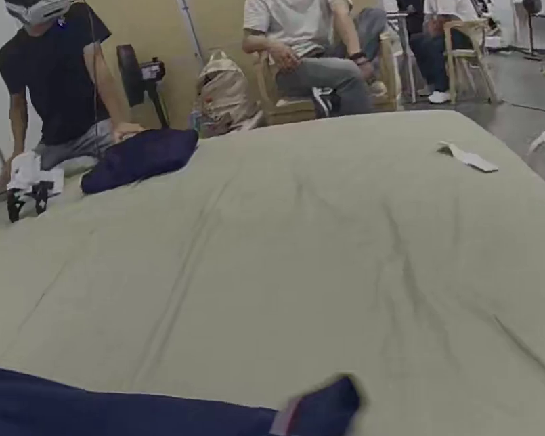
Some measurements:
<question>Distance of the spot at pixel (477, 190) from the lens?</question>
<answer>By my estimate, the spot at pixel (477, 190) is 595 millimetres from the camera.</answer>
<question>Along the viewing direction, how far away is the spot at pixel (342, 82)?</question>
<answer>Along the camera's viewing axis, the spot at pixel (342, 82) is 1403 millimetres out.</answer>
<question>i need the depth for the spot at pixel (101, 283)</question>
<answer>Looking through the camera, the spot at pixel (101, 283) is about 541 millimetres away.</answer>
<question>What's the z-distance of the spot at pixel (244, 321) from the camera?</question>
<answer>In camera coordinates, the spot at pixel (244, 321) has a depth of 405 millimetres.</answer>
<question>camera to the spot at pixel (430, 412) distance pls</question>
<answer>The spot at pixel (430, 412) appears at a camera distance of 269 millimetres.</answer>
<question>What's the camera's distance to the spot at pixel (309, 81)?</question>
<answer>In camera coordinates, the spot at pixel (309, 81) has a depth of 1514 millimetres.</answer>
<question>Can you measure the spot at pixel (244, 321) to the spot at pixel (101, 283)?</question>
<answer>The distance from the spot at pixel (244, 321) to the spot at pixel (101, 283) is 269 millimetres.</answer>
